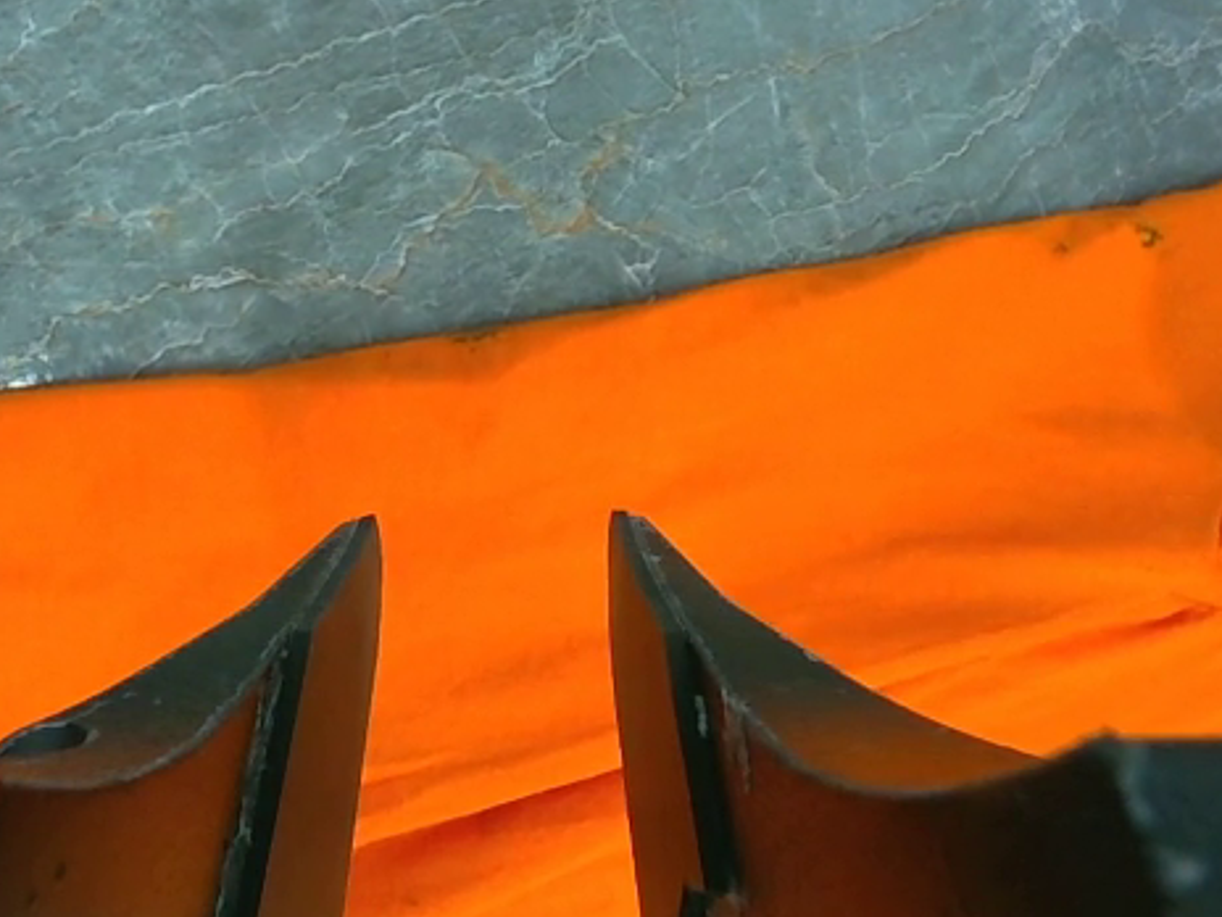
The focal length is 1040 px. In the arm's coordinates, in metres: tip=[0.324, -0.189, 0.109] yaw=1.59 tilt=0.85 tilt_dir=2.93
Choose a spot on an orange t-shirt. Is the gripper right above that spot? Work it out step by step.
Orange t-shirt: at (830, 386)
Where the gripper would land: (397, 476)
Offset right in the image ≈ 0.110 m
Offset up in the image ≈ 0.020 m
Image right, in the arm's axes = (cos(yaw), sin(yaw)) = (cos(1.59), sin(1.59)) = (-0.019, 1.000)
Image up, in the arm's axes = (-sin(yaw), cos(yaw)) = (-1.000, -0.019)
Move = offset right × image right + offset up × image up = 0.110 × (-0.019, 1.000) + 0.020 × (-1.000, -0.019) = (-0.022, 0.110) m
Target = tip + move = (0.324, -0.189) + (-0.022, 0.110) = (0.302, -0.079) m
Length of the move = √((-0.022)² + 0.110²) = 0.112 m
Lined up (within 0.02 m)? 0.112 ≥ 0.02, so no
